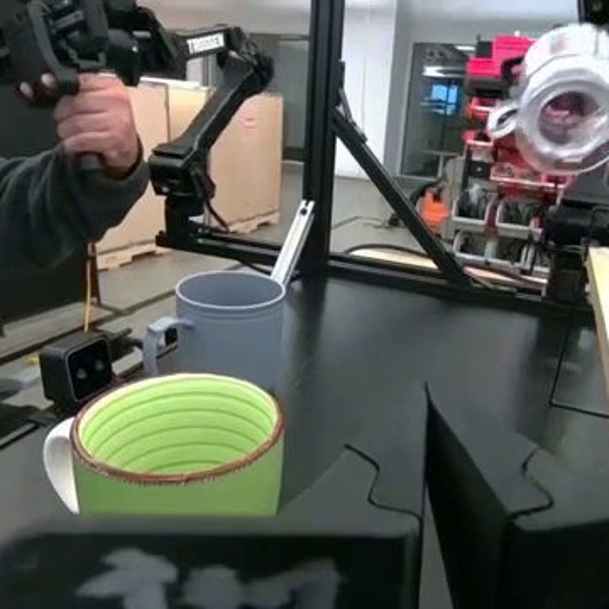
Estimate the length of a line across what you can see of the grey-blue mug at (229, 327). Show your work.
Actual size ≈ 9.6 cm
Endpoints: (160, 318), (281, 335)
Apparent size = √((281 − 160)² + (335 − 318)²) = 122 px
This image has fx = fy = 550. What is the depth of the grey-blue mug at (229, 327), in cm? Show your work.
Depth = focal length × actual size ÷ apparent size = 550 × 9.6 ÷ 122 = 43.3 cm
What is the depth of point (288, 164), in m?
3.758
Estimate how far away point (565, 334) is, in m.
0.687
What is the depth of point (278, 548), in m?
0.036
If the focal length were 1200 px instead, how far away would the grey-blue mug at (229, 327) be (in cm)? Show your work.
Depth = focal length × actual size ÷ apparent size = 1200 × 9.6 ÷ 122 = 94.4 cm
